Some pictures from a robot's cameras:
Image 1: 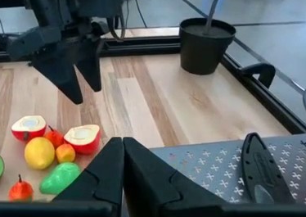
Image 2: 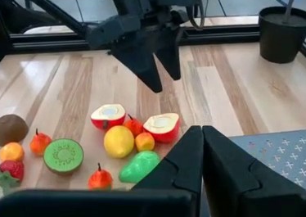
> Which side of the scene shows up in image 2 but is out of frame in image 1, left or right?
left
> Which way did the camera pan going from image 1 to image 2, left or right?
left
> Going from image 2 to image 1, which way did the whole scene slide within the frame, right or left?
left
